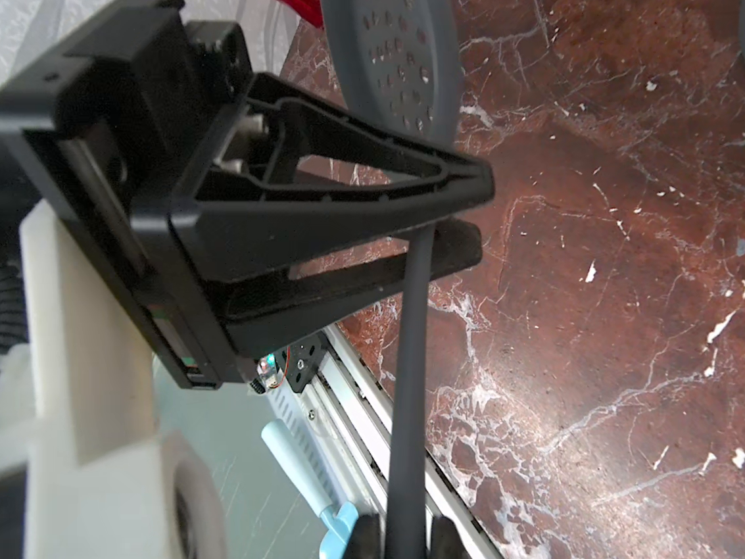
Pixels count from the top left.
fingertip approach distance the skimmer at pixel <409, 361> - 2.5cm.
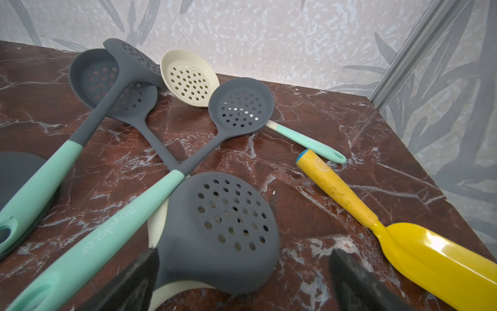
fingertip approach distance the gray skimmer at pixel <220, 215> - 3.9cm.
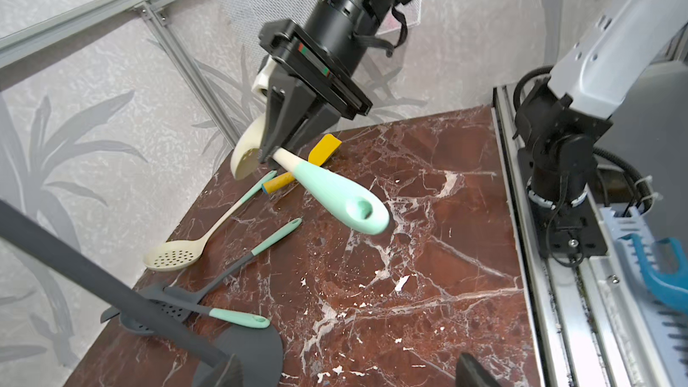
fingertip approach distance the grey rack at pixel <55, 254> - 12.3cm.
